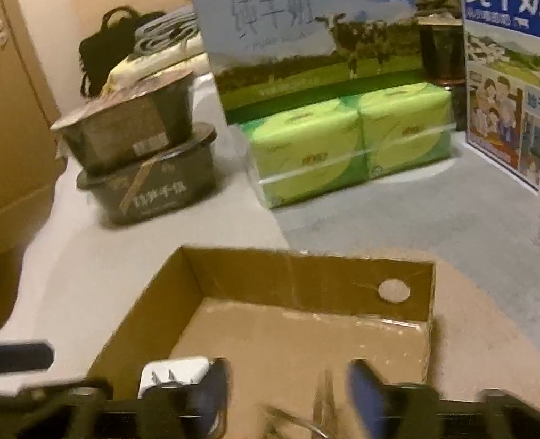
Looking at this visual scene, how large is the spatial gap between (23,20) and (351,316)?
1.685 m

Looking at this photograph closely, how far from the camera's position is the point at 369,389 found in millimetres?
96

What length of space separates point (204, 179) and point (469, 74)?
392 mm

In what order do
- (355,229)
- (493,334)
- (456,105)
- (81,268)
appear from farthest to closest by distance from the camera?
(456,105) → (81,268) → (355,229) → (493,334)

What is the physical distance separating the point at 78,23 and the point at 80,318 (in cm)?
139.3

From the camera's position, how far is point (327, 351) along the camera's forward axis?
0.292 m

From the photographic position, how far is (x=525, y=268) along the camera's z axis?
1.027ft

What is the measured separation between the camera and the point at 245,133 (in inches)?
17.81

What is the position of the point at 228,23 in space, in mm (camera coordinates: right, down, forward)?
(-49, -228, 420)

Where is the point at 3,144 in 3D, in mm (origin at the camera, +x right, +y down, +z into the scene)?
(-1175, -371, 1462)

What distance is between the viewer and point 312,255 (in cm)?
29.7

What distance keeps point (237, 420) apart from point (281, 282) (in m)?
0.117

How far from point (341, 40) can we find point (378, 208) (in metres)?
0.213

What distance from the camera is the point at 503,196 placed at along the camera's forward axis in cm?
40.7

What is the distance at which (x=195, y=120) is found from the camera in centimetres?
56.3

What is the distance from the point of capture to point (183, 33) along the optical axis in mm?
1029

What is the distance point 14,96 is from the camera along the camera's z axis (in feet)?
4.536

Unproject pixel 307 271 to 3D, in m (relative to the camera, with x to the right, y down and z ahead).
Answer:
(0.029, 0.041, 0.307)

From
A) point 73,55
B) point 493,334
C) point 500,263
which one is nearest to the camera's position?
point 493,334

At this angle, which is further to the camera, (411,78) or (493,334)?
(411,78)

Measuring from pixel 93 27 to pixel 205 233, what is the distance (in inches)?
50.46

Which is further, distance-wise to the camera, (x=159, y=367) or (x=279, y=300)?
(x=279, y=300)
